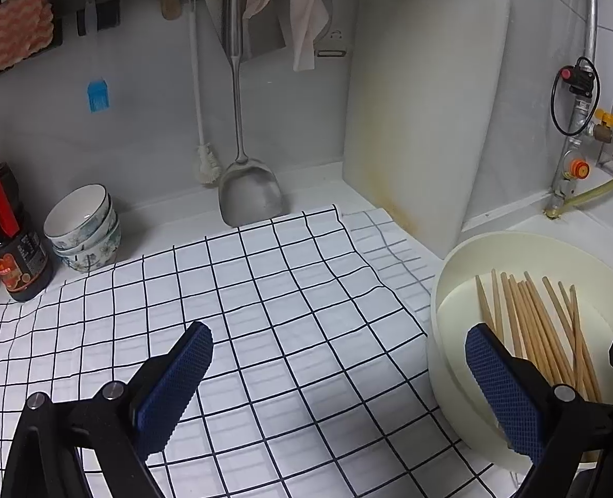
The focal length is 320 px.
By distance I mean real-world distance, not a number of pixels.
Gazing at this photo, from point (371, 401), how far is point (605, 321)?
0.313 m

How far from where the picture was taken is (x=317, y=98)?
1.577ft

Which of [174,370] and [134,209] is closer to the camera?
[174,370]

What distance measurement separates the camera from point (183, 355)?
0.089 m

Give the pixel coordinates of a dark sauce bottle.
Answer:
(4, 227)

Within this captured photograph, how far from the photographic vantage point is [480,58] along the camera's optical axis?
0.827 ft

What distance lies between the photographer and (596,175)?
38.3 cm

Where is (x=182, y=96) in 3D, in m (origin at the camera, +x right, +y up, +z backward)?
(-0.185, 0.216, -0.396)

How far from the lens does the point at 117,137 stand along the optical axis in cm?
38.9

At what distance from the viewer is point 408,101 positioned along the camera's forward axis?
37.0 centimetres

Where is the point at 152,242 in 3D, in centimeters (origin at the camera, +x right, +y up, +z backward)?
(-23.9, 0.8, -45.1)

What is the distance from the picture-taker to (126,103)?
36.7 centimetres

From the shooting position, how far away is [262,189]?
439 mm

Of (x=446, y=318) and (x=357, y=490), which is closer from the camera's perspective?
(x=357, y=490)

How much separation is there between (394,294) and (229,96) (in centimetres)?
35.9

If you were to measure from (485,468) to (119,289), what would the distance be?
17.35 inches

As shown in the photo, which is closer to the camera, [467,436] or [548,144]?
[467,436]

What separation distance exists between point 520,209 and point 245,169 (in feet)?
1.485
